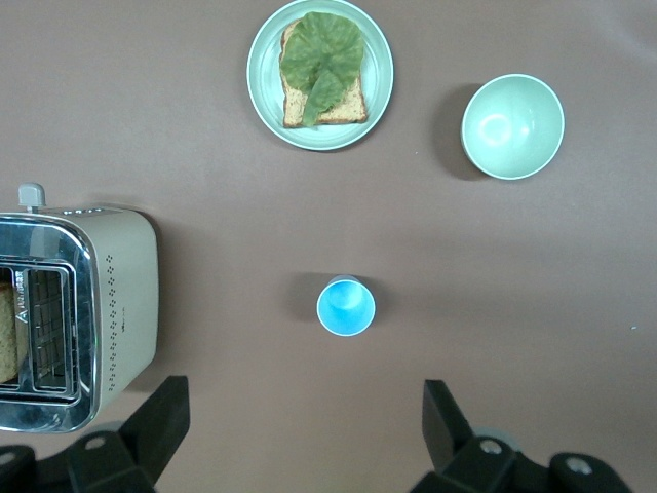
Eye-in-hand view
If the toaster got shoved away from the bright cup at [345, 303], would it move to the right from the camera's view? no
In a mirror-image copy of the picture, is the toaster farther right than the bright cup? yes
